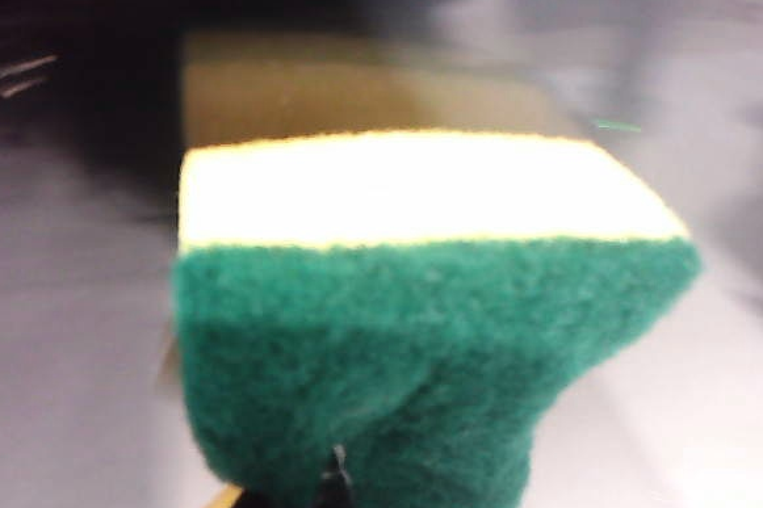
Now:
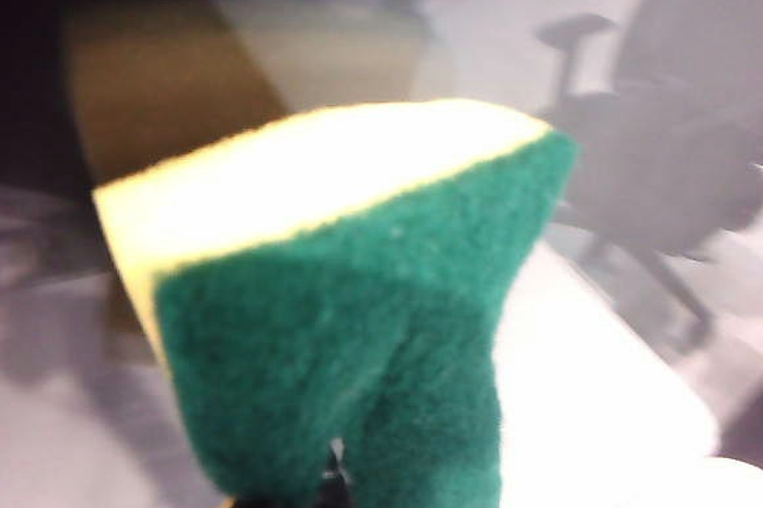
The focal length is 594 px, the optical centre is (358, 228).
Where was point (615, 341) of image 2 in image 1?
out of view
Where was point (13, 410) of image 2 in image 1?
hidden
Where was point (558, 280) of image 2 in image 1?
out of view
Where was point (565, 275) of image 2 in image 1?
out of view
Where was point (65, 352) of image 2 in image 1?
hidden
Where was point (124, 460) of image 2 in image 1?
hidden
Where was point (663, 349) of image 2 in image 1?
out of view
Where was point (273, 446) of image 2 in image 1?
on the gripper
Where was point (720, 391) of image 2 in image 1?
out of view
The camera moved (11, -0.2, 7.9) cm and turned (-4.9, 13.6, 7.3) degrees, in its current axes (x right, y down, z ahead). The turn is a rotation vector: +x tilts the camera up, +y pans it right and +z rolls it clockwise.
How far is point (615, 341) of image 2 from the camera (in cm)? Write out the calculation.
Match in image 1: out of view, so can't triangulate
Depth by eye ≈ 64.1 cm
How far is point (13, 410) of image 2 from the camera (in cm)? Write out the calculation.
Match in image 1: hidden, so can't triangulate
Depth by eye ≈ 53.1 cm
